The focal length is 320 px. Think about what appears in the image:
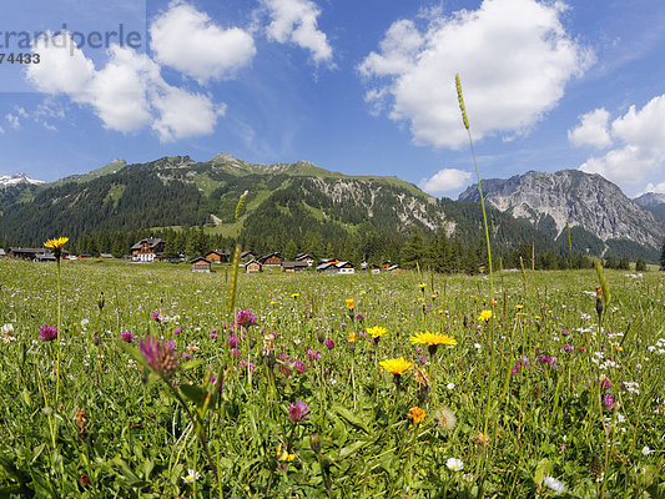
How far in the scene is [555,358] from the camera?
3492mm

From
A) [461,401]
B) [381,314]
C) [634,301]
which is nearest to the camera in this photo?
[461,401]

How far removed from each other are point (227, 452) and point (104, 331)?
328 cm

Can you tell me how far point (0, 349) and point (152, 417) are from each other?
223 centimetres

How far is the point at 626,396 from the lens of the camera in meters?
2.86

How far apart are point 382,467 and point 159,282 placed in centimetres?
1705

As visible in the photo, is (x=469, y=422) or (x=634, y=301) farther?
(x=634, y=301)

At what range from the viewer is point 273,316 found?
555 centimetres

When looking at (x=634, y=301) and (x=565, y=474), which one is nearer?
(x=565, y=474)

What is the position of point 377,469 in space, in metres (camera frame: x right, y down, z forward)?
(0.29, 1.43, 2.07)

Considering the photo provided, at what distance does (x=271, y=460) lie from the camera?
1.90 meters

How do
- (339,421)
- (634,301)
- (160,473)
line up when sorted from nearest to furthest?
1. (160,473)
2. (339,421)
3. (634,301)

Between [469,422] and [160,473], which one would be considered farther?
[469,422]

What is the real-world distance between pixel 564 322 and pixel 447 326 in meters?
2.25

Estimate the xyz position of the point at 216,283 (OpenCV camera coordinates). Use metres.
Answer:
(-6.04, 1.83, 16.65)

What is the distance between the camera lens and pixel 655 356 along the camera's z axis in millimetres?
3841

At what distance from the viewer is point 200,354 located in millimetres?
3746

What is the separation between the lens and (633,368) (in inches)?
136

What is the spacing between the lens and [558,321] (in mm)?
5550

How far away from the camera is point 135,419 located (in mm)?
2239

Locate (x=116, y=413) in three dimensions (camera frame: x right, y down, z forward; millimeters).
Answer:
(-1612, 1230, 2385)

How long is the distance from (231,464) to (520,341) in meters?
4.18

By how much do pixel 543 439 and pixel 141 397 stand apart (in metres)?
3.05
